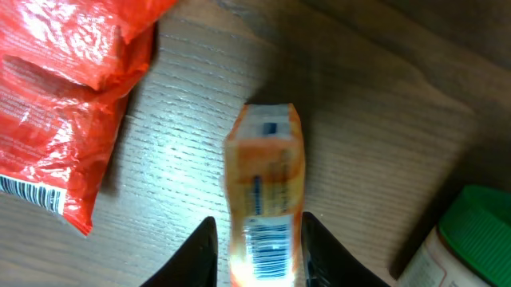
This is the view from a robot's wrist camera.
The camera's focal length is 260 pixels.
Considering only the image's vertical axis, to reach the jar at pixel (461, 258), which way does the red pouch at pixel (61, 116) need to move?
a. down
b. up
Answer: a.
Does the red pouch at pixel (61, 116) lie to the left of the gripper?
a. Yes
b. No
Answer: a.
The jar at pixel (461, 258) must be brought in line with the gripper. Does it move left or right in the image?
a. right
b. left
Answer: b.
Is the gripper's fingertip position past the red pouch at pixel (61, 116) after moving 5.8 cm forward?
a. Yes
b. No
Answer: a.
